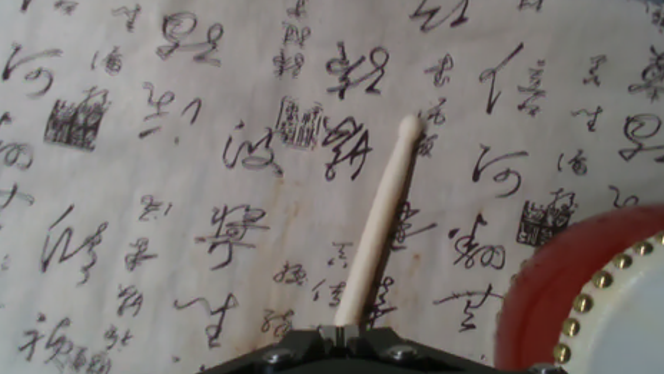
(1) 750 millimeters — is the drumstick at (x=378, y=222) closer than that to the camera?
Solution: Yes
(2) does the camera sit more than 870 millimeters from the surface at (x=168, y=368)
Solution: No
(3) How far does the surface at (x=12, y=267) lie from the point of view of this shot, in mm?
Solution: Around 411 millimeters
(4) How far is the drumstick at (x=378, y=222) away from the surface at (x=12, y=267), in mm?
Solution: Around 229 millimeters
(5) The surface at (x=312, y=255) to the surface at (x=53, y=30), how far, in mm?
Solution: Around 217 millimeters
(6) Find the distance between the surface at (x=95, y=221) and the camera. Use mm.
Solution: Around 413 millimeters
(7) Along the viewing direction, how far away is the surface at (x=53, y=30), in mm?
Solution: Around 413 millimeters
